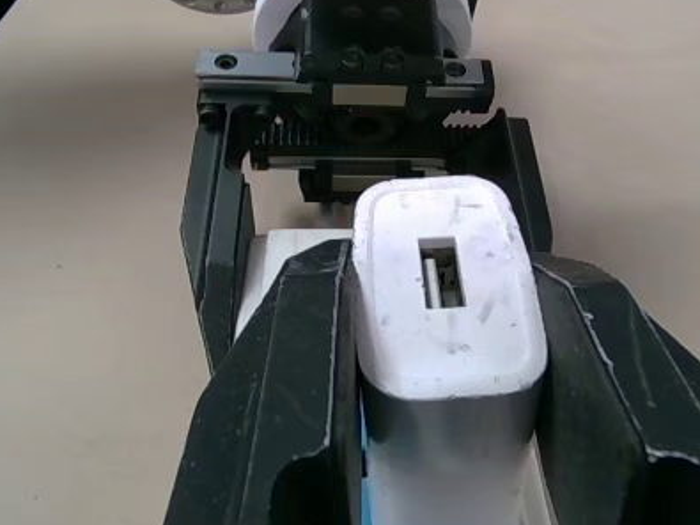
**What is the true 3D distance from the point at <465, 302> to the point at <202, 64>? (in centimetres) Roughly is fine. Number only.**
11

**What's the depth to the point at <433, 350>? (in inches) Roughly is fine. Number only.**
3

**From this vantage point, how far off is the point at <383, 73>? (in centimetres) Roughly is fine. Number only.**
16

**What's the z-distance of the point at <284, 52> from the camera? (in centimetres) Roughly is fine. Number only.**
17

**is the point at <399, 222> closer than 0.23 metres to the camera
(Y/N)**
Y

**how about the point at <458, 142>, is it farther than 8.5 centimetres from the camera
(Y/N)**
Y

